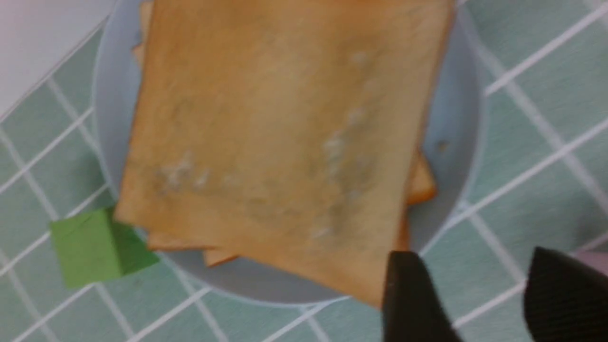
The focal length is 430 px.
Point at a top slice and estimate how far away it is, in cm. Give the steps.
Pixel: (275, 133)
Edges: (139, 95), (416, 153)
Span in the image = √((416 − 139)² + (153 − 95)²) = 283 px
Real span ≈ 11.2 cm
Distance from the camera = focal length × real span ÷ span in the image = 430 × 11.2 ÷ 283 = 17.0 cm
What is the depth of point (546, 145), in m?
0.187
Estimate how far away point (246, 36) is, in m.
0.159
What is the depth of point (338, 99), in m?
0.154
